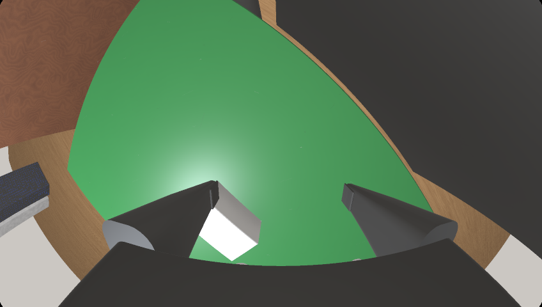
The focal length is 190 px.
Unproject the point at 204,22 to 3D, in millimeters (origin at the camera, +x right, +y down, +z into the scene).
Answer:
(-92, -183, 214)

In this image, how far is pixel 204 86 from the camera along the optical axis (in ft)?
0.776

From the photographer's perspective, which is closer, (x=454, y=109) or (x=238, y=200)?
(x=238, y=200)

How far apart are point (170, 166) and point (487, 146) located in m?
0.738

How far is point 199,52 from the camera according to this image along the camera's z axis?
22.5 cm

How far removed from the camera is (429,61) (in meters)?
0.311

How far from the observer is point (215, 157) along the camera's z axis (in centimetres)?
25.9

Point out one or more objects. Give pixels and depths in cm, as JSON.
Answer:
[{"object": "box", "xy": [231, 226], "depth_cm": 22.1}]

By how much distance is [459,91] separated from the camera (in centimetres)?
28.1

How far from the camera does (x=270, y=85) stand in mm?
234

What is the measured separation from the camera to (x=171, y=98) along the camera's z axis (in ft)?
0.791

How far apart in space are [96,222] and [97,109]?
1.974 m

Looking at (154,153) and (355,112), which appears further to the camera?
(154,153)

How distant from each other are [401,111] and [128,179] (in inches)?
35.10

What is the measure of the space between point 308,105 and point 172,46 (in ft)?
0.698

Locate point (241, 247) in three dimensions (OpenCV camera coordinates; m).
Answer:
(-0.038, 0.122, 0.228)

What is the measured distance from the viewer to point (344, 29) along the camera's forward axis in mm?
500

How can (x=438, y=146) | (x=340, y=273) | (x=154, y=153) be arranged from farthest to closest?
(x=438, y=146) > (x=154, y=153) > (x=340, y=273)
